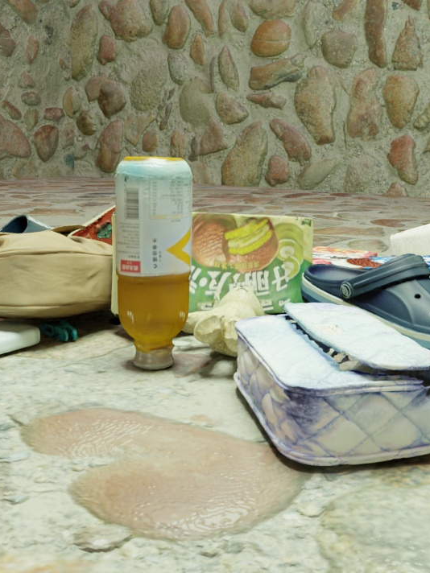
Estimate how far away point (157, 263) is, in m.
0.631
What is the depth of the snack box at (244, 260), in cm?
83.0
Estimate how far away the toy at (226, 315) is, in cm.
71.1
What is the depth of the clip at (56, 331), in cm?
76.8
